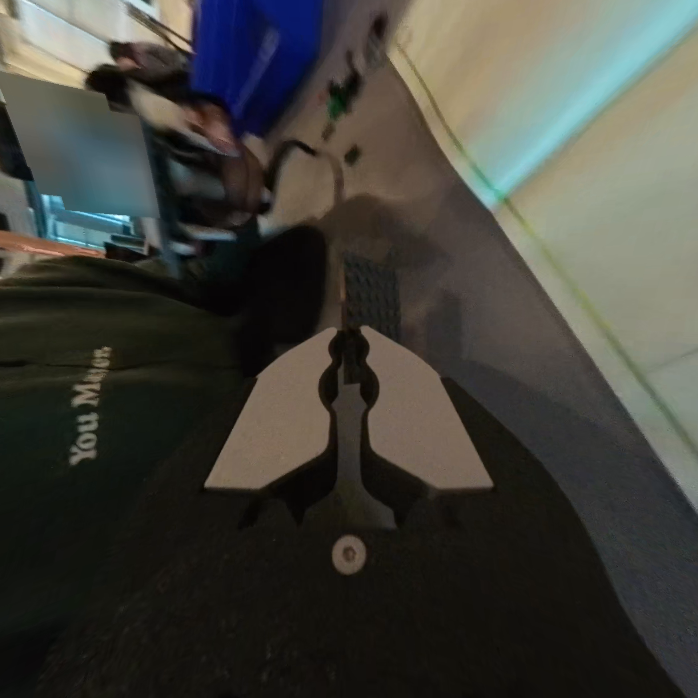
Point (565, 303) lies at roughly 12cm from the camera.
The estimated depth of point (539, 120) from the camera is 13cm.
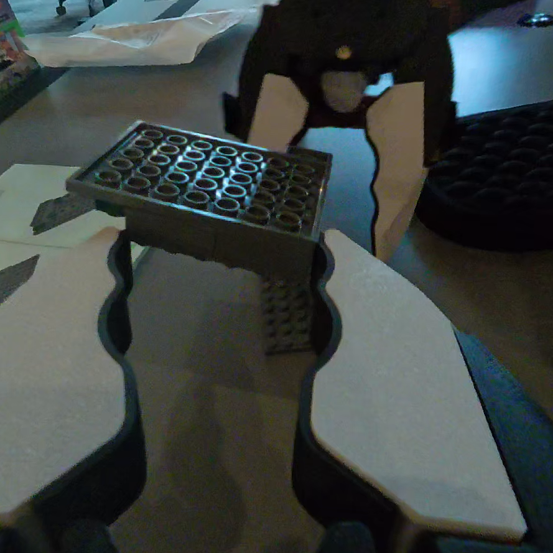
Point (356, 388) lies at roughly 8cm from the camera.
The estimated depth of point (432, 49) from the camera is 24cm.
